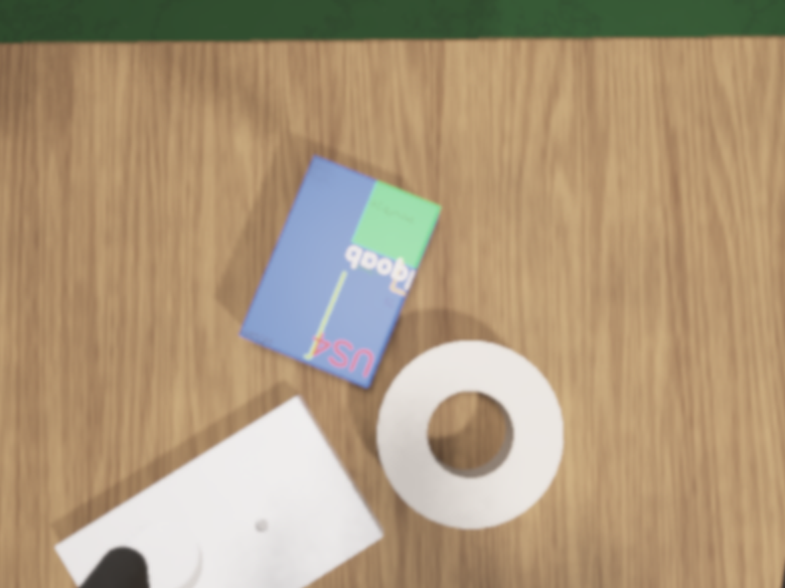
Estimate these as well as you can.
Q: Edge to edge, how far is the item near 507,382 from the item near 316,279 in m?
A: 0.007 m
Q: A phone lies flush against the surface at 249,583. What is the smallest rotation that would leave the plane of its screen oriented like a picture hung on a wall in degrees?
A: 90°
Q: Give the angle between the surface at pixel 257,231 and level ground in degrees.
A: 0°
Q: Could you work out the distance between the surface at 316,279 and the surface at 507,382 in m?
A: 0.078 m
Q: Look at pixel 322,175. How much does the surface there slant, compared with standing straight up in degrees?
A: 90°
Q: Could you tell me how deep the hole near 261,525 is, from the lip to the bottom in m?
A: 0.005 m
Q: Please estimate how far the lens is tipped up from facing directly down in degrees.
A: 7°
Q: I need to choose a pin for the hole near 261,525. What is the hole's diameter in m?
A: 0.005 m
